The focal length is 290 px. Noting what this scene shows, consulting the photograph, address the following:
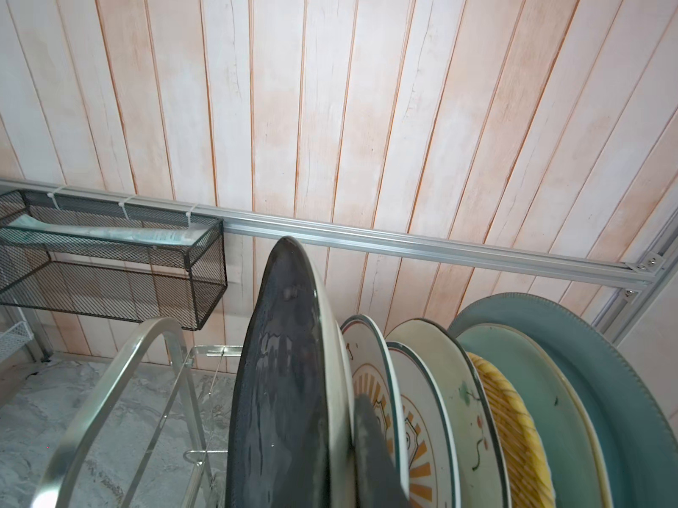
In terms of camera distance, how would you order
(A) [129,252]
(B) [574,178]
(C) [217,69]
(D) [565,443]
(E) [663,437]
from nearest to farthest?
(E) [663,437], (D) [565,443], (A) [129,252], (C) [217,69], (B) [574,178]

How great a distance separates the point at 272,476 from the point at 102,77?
21.67 inches

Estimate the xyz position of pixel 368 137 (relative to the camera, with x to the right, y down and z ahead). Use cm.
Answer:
(4.7, -17.4, 45.1)

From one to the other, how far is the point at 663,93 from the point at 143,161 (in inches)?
31.10

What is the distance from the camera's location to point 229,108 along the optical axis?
1.440ft

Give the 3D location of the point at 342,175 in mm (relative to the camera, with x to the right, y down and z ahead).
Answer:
(4, -126, 479)

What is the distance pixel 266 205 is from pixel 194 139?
0.488 feet

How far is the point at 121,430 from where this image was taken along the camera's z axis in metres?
0.543

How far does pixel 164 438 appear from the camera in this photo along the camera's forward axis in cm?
54.1

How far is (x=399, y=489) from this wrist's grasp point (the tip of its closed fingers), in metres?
0.037

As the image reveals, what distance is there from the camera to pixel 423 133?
0.444 metres

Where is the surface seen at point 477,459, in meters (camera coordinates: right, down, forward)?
(0.076, 0.105, 0.157)

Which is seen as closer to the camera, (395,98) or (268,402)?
(268,402)

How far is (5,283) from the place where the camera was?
1.484 ft

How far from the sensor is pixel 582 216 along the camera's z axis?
0.485m

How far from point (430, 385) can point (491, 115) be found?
0.403 m

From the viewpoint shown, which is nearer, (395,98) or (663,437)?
(663,437)

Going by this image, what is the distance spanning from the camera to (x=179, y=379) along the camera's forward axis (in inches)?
11.78

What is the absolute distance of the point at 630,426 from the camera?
0.146 m

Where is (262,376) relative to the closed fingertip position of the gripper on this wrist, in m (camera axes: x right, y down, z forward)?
(-0.045, 0.020, 0.078)

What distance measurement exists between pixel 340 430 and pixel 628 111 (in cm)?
58.6

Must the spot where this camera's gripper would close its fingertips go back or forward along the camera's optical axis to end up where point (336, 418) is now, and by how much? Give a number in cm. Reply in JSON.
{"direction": "back", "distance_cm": 1.8}

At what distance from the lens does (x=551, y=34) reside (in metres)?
0.377

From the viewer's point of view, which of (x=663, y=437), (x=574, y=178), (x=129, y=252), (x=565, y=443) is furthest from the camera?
(x=574, y=178)

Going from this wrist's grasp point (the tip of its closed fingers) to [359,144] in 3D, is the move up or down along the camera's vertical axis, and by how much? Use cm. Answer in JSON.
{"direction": "up", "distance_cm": 21.5}

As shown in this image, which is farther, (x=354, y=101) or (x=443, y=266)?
(x=443, y=266)

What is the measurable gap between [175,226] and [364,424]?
0.478 meters
